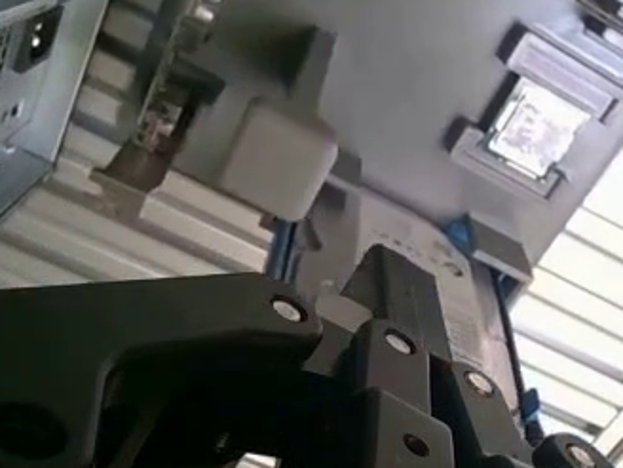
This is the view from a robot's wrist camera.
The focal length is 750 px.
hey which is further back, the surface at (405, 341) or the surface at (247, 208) the surface at (247, 208)
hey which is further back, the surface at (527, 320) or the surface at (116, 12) the surface at (527, 320)
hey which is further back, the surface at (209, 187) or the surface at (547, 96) the surface at (209, 187)
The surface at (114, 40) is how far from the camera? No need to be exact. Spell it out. thirty-six centimetres
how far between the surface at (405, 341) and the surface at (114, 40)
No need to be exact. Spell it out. twenty-eight centimetres
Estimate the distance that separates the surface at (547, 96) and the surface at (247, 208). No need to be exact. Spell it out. fifteen centimetres
